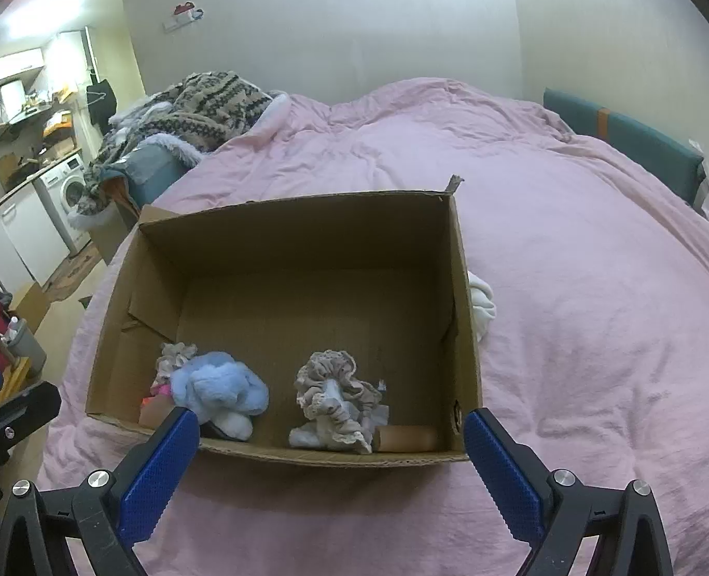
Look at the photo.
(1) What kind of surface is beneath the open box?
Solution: It rests on a bed covered with rumpled pink fabric.
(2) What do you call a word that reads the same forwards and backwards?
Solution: A palindrome
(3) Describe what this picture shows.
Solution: A two-jawed gripper faces an open cardboard box holding a fluffy blue item, a scrunched beige bundle and a brown tube, with pink bedding around it and a washing machine in the background.
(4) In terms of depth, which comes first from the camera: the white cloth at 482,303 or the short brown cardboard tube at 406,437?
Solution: short brown cardboard tube
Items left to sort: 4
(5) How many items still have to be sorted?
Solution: 4 items
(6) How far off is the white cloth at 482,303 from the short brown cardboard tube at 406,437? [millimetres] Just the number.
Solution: 151
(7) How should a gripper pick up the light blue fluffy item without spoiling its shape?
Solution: Close the jaws gently around its middle and lift slowly, since it looks soft and squashable.
